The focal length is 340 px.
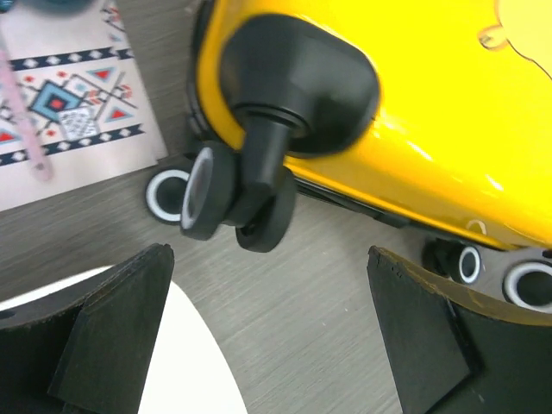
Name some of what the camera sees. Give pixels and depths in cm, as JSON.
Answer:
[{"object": "yellow shell", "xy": [414, 129], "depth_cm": 19.3}, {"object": "black caster wheel", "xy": [234, 203], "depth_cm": 17.7}, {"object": "patterned mat", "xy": [70, 103], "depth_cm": 31.3}]

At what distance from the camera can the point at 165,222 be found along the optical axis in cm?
34.1

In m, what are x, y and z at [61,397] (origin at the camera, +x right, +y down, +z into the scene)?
(-0.046, 0.041, 0.072)

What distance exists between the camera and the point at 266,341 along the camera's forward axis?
381 mm

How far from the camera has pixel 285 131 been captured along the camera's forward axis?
6.73 inches

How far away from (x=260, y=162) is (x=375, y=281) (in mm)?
77

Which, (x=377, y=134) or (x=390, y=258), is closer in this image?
(x=390, y=258)

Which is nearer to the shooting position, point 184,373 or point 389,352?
point 389,352

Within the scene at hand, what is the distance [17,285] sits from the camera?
295 mm

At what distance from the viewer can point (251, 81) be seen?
0.545ft

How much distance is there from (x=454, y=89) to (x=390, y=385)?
39.2 centimetres

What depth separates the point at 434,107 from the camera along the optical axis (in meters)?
0.197

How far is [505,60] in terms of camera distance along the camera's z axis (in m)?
0.216

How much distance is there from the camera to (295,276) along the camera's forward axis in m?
0.396

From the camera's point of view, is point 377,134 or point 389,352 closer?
point 389,352

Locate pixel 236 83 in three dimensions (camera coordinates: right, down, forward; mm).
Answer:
(-20, -64, 172)

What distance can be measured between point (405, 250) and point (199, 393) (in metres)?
0.308

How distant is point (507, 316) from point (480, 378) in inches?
0.55
